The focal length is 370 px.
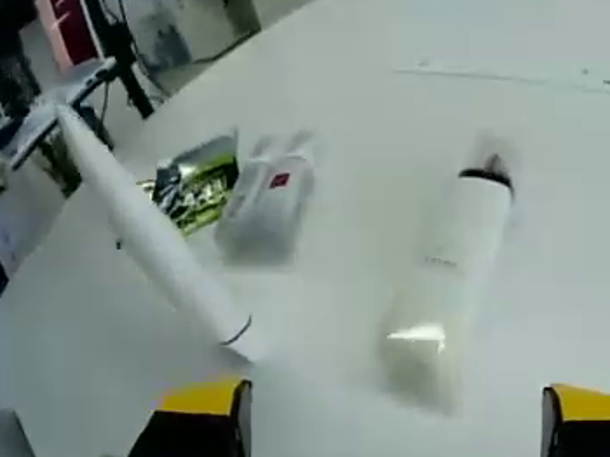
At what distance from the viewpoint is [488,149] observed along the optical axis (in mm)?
274

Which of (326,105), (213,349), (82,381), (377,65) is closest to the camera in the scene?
(213,349)

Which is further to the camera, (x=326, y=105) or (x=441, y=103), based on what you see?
(x=326, y=105)

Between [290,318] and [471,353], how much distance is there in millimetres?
116

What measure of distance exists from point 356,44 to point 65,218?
536mm

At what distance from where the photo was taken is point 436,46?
0.444 m

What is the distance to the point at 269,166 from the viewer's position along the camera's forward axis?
0.309 meters

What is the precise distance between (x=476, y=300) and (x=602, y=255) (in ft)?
0.333

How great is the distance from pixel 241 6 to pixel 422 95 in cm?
365.2

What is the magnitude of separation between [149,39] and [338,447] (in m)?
4.438

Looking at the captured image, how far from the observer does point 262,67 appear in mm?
590

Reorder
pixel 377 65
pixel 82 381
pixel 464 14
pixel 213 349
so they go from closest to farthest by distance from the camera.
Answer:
pixel 213 349 → pixel 82 381 → pixel 377 65 → pixel 464 14

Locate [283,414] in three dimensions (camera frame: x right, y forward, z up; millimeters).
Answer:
(-17, 194, -106)

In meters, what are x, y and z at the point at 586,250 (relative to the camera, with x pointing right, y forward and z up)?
(0.176, 0.184, -0.016)

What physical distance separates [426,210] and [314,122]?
18.7cm

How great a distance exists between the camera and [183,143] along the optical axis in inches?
18.87

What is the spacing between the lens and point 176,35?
11.279 ft

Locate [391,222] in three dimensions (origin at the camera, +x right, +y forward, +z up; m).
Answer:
(0.062, 0.260, 0.004)

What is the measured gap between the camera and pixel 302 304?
0.789 ft

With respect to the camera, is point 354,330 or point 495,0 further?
point 495,0

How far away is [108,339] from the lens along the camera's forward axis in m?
0.284

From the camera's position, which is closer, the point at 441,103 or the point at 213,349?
the point at 213,349

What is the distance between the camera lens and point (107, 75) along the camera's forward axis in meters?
0.554
